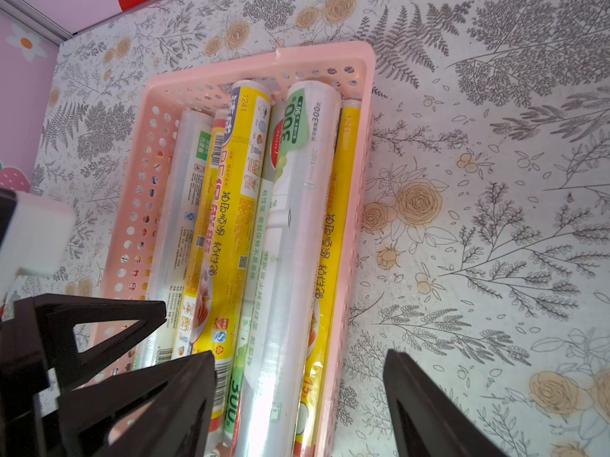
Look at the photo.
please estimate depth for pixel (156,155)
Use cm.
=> 30.5
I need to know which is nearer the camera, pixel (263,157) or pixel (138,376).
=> pixel (138,376)
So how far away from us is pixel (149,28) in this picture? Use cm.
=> 44.1
